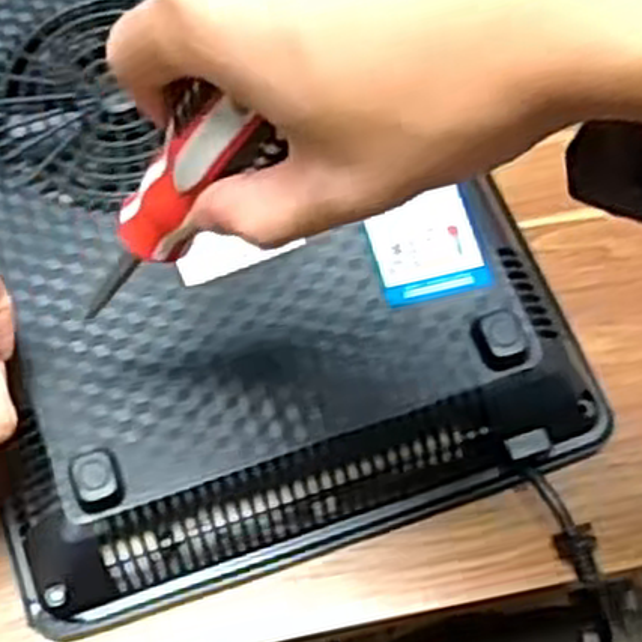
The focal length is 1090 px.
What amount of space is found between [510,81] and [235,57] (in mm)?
58

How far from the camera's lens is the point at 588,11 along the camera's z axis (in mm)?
207

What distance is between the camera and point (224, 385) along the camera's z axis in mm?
463

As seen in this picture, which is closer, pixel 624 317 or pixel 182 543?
pixel 182 543

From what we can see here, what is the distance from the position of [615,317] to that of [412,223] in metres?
0.13

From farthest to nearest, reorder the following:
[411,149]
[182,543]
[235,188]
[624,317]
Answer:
[624,317], [182,543], [235,188], [411,149]

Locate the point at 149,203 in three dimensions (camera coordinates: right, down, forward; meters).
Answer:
(-0.051, -0.035, 0.325)

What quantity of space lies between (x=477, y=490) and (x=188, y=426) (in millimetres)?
135

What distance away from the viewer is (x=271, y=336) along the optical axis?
474 millimetres

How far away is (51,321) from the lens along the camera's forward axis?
47.1 centimetres

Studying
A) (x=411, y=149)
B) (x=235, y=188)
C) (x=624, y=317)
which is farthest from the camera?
(x=624, y=317)

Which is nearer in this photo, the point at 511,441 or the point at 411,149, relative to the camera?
the point at 411,149

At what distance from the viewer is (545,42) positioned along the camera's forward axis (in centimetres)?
21.2

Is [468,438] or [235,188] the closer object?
[235,188]

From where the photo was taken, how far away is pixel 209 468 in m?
0.45

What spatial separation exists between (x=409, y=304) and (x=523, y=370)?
0.06m

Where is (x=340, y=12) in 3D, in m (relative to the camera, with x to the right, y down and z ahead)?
(0.004, -0.062, 0.223)

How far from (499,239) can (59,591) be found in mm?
248

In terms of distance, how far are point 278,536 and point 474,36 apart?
295 mm

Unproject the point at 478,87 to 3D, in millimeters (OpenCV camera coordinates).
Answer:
(31, -46, 221)

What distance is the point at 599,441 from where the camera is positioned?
500 mm

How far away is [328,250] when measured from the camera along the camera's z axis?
0.49m

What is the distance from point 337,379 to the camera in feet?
1.53
